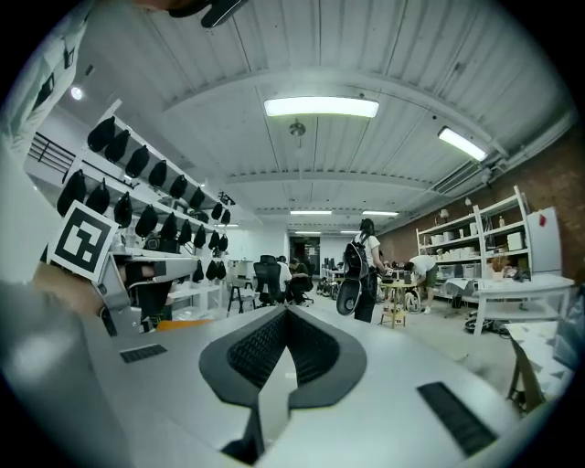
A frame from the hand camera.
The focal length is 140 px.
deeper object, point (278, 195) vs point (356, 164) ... point (278, 195)
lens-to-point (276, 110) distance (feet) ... 4
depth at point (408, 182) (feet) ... 9
